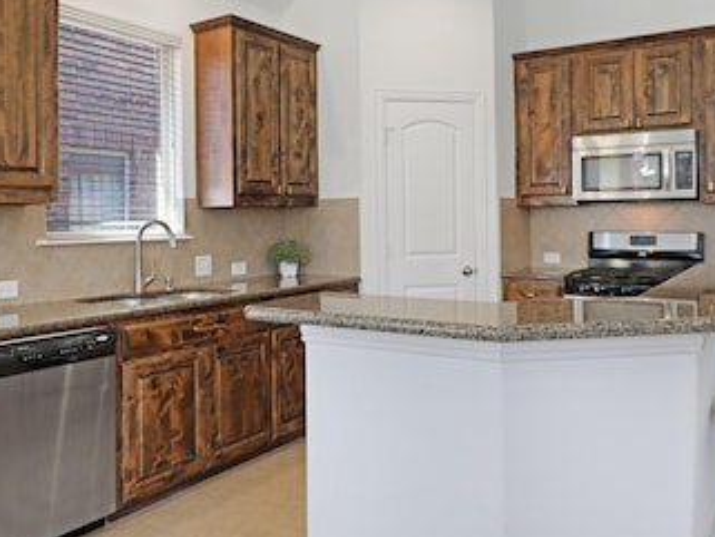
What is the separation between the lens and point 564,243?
5.59 metres

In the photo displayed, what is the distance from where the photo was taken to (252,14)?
16.0 ft

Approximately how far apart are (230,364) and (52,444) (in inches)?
42.5

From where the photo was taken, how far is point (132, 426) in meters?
3.31

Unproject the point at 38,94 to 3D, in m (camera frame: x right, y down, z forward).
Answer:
(-1.45, -0.79, 3.17)

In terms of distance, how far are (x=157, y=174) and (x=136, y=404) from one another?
1595mm

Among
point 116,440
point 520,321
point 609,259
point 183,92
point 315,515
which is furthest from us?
point 609,259

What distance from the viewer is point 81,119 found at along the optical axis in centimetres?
386

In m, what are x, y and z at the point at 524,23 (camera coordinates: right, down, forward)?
(1.32, -1.95, 5.56)

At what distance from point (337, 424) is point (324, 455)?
103 millimetres

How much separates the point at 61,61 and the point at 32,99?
654mm

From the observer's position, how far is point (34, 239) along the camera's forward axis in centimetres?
358

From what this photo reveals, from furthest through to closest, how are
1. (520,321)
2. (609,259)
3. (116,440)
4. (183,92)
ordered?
(609,259) → (183,92) → (116,440) → (520,321)

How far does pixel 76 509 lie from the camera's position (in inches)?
121

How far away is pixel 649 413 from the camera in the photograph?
1.83m

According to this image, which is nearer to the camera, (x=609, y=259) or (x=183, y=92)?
(x=183, y=92)

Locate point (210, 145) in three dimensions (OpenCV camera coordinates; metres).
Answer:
(-0.93, -0.78, 4.44)

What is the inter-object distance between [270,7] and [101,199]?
195 centimetres

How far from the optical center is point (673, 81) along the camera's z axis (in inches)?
187

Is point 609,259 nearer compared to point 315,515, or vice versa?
point 315,515

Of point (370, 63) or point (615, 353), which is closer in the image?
point (615, 353)

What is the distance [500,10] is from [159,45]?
8.05 feet

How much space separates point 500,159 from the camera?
5.15 meters
